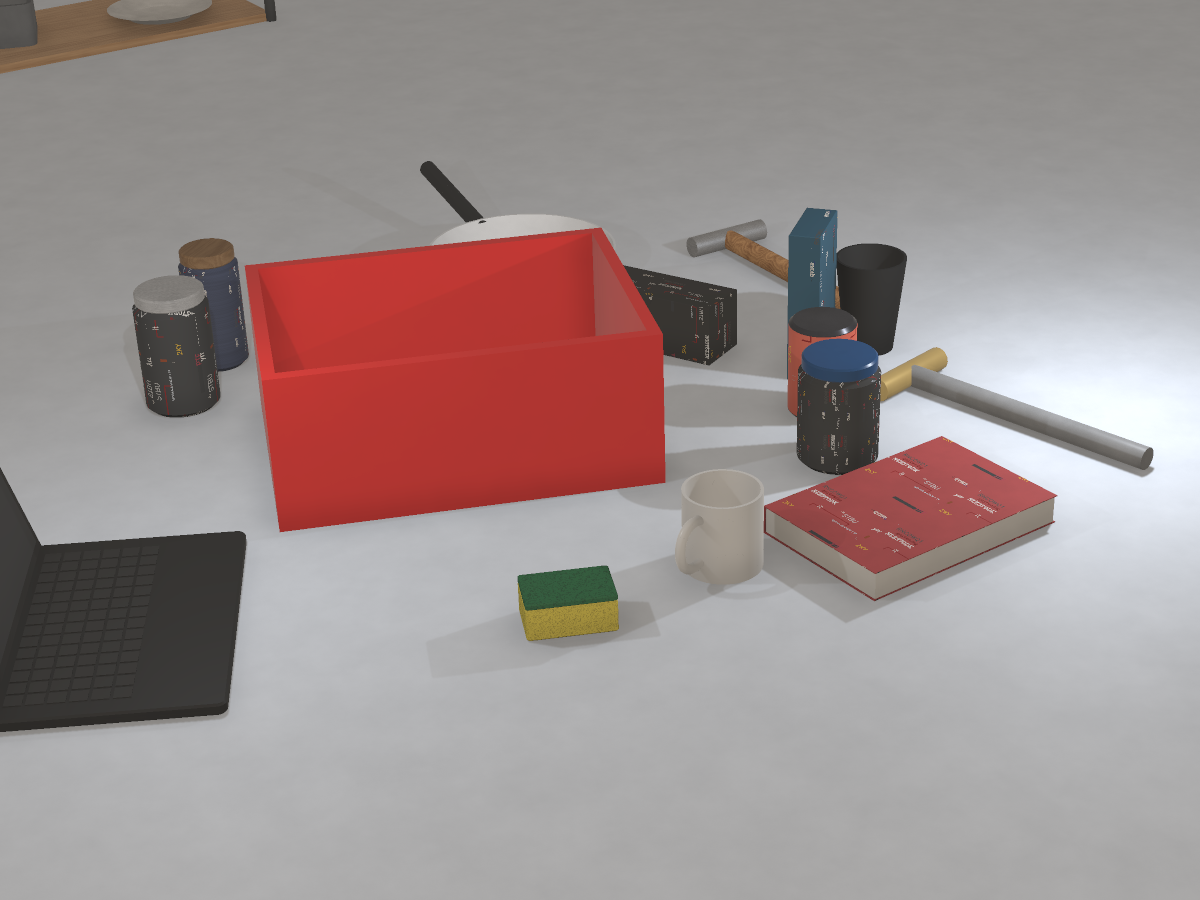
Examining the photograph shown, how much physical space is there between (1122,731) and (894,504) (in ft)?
1.24

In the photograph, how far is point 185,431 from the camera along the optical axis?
7.489 feet

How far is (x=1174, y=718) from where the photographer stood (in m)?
1.75

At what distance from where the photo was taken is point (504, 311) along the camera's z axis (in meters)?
2.33

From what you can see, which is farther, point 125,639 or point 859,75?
point 859,75

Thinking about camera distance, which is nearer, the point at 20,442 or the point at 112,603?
the point at 112,603

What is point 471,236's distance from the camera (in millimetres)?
2691

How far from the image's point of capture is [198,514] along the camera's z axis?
211.5cm

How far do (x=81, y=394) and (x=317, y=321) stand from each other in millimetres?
306

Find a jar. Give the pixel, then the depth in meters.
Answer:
(838, 406), 2.104 meters

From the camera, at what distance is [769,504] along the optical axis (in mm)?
2034

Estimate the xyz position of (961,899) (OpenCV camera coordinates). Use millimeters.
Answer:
(272, 339, 1552)

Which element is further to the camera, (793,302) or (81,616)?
(793,302)

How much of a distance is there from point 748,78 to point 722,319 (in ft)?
3.47

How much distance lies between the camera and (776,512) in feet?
6.63

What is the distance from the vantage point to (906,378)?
2.30 m

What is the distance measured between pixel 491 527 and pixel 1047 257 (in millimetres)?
950

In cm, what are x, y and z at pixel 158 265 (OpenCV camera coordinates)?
(-58.2, -24.3, 271.3)
